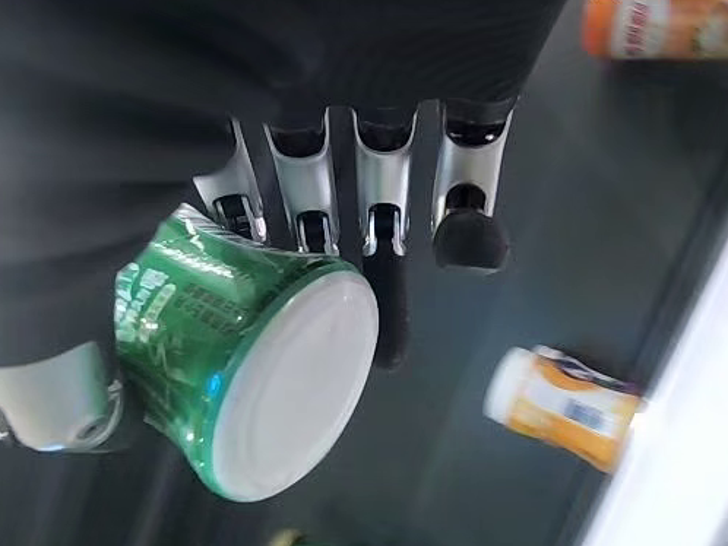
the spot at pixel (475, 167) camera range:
11.4 centimetres
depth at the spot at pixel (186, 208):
10.7 centimetres
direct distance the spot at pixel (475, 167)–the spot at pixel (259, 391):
7.3 centimetres
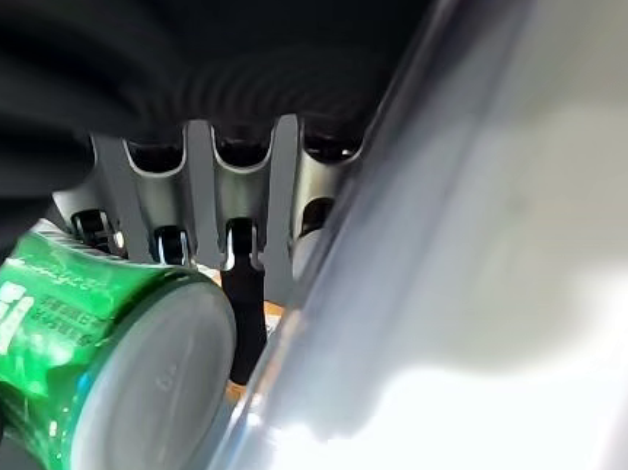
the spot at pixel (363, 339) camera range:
9.5 centimetres
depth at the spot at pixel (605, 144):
10.1 centimetres
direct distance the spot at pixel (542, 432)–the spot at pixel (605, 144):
5.6 centimetres
